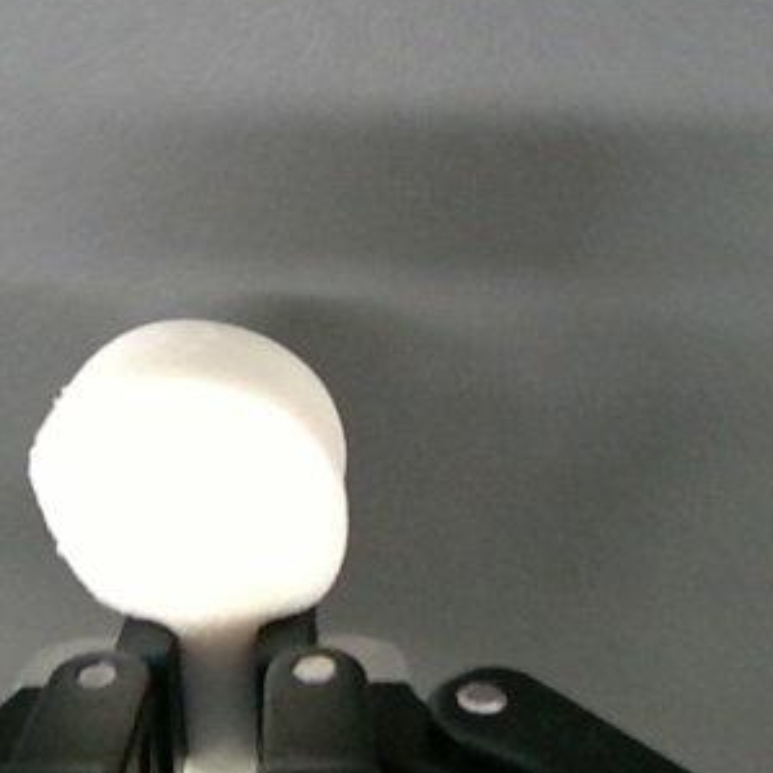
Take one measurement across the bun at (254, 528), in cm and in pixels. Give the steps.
Physical span ≈ 3.5 cm
Endpoints: (110, 606), (342, 482)
Span in the image = √((342 - 110)² + (606 - 482)²) = 263 px
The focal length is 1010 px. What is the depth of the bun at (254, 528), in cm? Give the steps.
Depth = focal length × physical span / span in the image = 1010 × 3.5 / 263 = 13.4 cm
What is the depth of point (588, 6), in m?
0.19
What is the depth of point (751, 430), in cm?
20.7
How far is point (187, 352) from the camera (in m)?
0.14
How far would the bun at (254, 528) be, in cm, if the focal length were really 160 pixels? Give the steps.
Depth = focal length × physical span / span in the image = 160 × 3.5 / 263 = 2.1 cm
